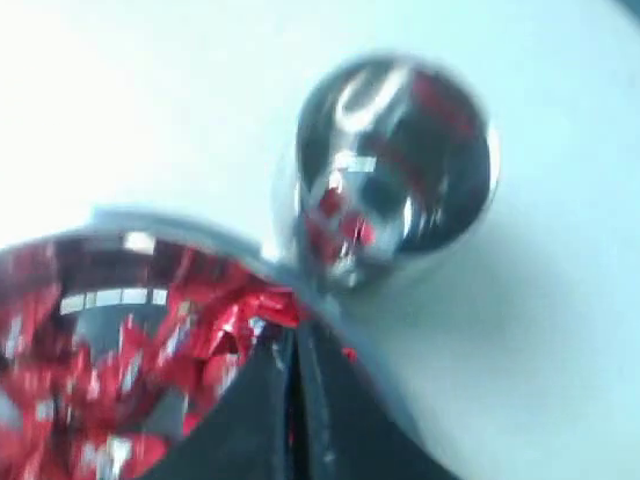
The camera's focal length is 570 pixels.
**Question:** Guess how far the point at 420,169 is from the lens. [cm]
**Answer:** 21.7 cm

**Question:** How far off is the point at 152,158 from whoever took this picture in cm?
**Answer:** 25.0 cm

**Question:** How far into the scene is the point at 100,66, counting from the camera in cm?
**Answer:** 25.5 cm

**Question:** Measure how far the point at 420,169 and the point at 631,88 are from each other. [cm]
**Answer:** 14.0 cm

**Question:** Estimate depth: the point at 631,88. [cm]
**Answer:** 28.4 cm

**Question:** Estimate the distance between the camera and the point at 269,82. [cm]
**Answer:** 26.3 cm

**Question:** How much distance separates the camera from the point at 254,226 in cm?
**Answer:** 24.9 cm

